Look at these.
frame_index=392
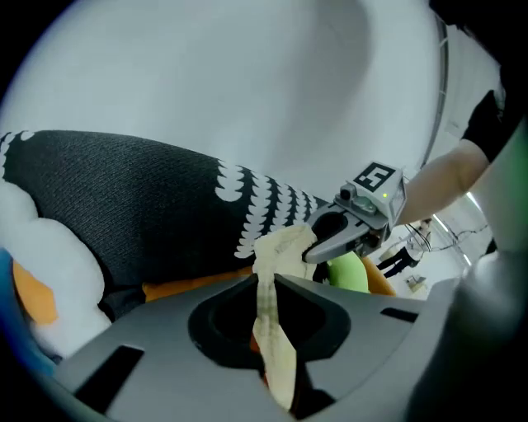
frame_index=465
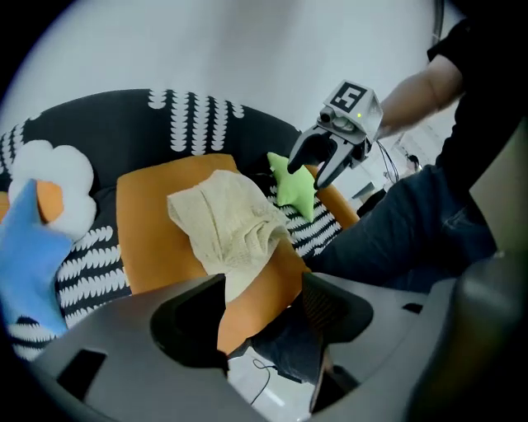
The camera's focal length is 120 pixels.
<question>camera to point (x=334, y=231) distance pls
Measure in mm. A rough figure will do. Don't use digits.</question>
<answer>six hundred sixty-nine millimetres</answer>
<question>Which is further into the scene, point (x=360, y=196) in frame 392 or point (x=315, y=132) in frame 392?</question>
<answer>point (x=315, y=132) in frame 392</answer>
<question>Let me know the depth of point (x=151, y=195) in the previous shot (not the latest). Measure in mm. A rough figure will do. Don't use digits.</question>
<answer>one hundred thirty-six millimetres</answer>
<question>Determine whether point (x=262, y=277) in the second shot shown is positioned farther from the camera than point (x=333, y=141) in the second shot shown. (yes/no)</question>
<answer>yes</answer>
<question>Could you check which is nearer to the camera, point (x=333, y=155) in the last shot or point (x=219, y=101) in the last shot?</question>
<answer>point (x=333, y=155) in the last shot</answer>
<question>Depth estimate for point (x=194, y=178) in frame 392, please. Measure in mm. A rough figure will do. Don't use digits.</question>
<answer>one hundred sixty-six millimetres</answer>
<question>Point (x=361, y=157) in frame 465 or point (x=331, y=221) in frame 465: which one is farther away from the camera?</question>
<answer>point (x=331, y=221) in frame 465</answer>
